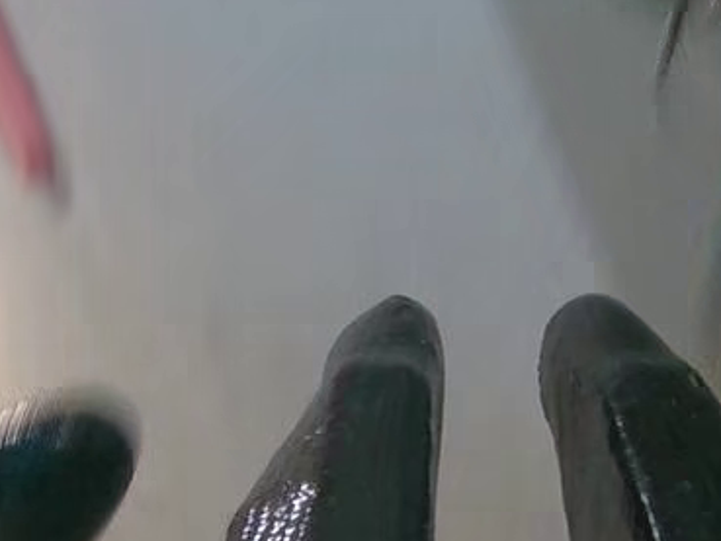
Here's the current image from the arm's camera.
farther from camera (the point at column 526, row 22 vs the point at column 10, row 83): The point at column 10, row 83.
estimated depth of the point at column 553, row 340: 3.6 inches.
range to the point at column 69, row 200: 21.2 inches.
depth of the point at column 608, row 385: 2.8 inches.
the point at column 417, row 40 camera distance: 8.0 inches.
